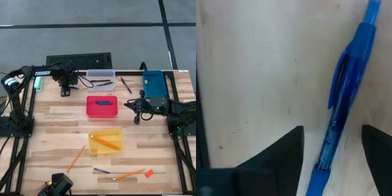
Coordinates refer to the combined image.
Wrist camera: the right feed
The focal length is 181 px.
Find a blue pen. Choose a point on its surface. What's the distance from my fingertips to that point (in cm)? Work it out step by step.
Where the fingertips would meet: at (332, 133), depth ≈ 11.0 cm
Blue pen: at (343, 108), depth ≈ 9.8 cm
Forward = object depth − fingertip depth = 9.8 − 11.0 = -1.2 cm
Right of the fingertips ≈ 0.5 cm
Down from the fingertips ≈ -1.5 cm
Distance = √(forward² + right² + down²) = √((-1.2)² + 0.5² + (-1.5)²) = 2.0 cm
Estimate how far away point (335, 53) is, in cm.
9.6
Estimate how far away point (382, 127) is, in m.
0.103
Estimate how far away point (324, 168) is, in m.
0.111
